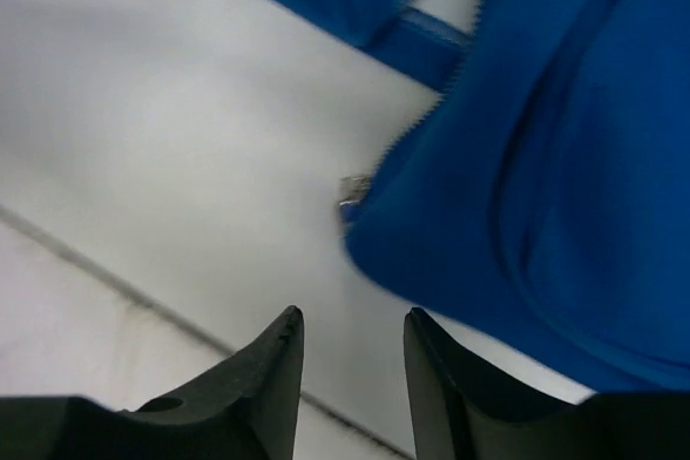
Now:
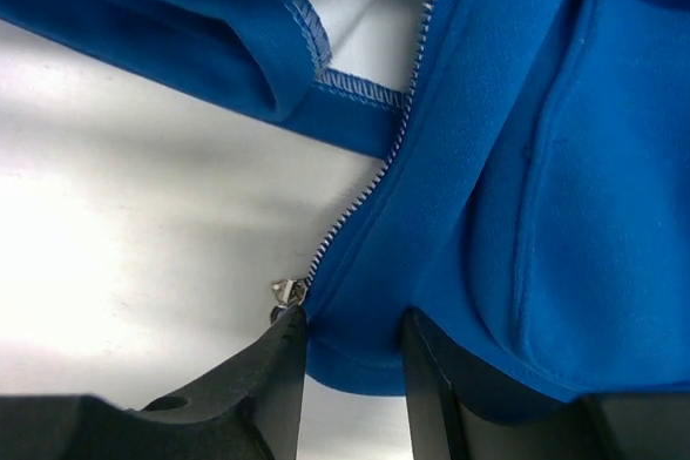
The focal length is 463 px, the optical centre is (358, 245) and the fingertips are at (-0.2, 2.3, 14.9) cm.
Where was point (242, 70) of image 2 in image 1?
[337, 1]
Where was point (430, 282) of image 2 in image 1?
[460, 202]
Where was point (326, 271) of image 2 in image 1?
[380, 180]
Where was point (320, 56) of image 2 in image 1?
out of view
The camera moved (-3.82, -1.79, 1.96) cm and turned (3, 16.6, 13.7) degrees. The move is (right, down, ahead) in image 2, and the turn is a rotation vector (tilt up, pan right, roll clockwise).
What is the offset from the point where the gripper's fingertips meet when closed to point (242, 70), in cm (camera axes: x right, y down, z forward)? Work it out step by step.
Same point in image 1: (337, 1)
Lens distortion: small
With the camera's turn undone = (337, 1) rotated by (-3, -16.6, -13.7) degrees = (141, 43)
Shift in x = 141 - 242 = -101 px
Pixels from centre = 141 - 358 = -217 px
Depth = (focal length * move right - pixels from centre * move ahead) / shift = (463 * (-3.82) - (-217) * 1.96) / (-101) = (-1768.66 - (-425.32)) / (-101) = -1343.34 / (-101) = 13.3 cm
Right of the camera = (x - centre x) * depth / focal length = (242 - 358) * 13.3 / 463 = -3.3 cm
Down from the camera = (y - centre y) * depth / focal length = (70 - 245) * 13.3 / 463 = -5.0 cm
From the fingertips = (right, down, depth) - fingertips = (-3.3, -5.0, 13.3) - (-0.2, 2.3, 14.9) = (-3.1, -7.3, -1.6) cm
Between the fingers? no
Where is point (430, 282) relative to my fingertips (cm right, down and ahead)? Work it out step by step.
Same point in image 1: (460, 202)
Lens distortion: small
With the camera's turn undone = (460, 202) rotated by (-3, -16.6, -13.7) degrees = (315, 220)
Shift in x = 315 - 430 = -115 px
Pixels from centre = 315 - 358 = -43 px
Depth = (focal length * move right - pixels from centre * move ahead) / shift = (463 * (-3.82) - (-43) * 1.96) / (-115) = (-1768.66 - (-84.28)) / (-115) = -1684.38 / (-115) = 14.6 cm
Right of the camera = (x - centre x) * depth / focal length = (430 - 358) * 14.6 / 463 = 2.3 cm
Down from the camera = (y - centre y) * depth / focal length = (282 - 245) * 14.6 / 463 = 1.2 cm
From the fingertips = (right, down, depth) - fingertips = (2.3, 1.2, 14.6) - (-0.2, 2.3, 14.9) = (2.5, -1.1, -0.3) cm
Between the fingers? maybe
